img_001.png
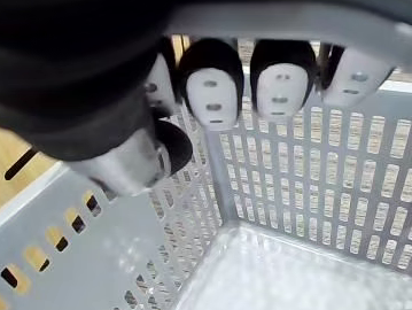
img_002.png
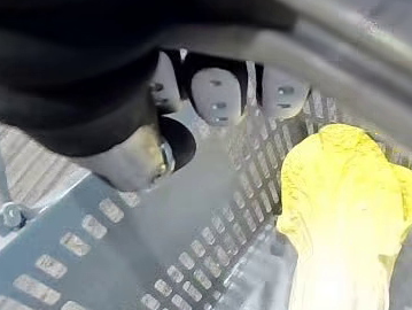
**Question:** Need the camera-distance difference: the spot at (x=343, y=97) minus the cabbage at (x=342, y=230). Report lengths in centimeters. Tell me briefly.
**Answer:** Roughly -20 cm.

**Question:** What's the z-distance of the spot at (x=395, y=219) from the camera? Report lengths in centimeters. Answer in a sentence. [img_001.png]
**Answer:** I'd estimate 29 cm.

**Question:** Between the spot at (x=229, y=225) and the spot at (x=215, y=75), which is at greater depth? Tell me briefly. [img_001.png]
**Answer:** The spot at (x=229, y=225), I'd say.

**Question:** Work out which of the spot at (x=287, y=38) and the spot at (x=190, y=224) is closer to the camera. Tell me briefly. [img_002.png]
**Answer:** The spot at (x=287, y=38).

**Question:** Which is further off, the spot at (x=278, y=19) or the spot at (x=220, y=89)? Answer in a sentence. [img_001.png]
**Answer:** The spot at (x=220, y=89) sits farther back.

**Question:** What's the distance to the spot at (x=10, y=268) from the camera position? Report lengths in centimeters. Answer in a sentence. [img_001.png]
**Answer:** I'd estimate 19 cm.

